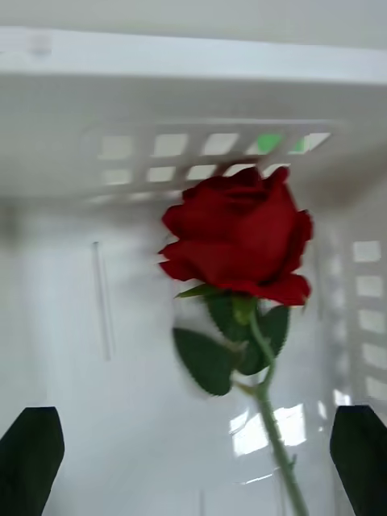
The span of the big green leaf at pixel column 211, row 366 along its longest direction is 5.4 cm.
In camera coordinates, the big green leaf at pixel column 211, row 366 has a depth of 21.2 cm.
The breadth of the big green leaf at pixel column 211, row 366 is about 2.6 cm.
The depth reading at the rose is 17.0 cm.
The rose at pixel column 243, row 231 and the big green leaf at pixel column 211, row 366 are 9.7 cm apart.
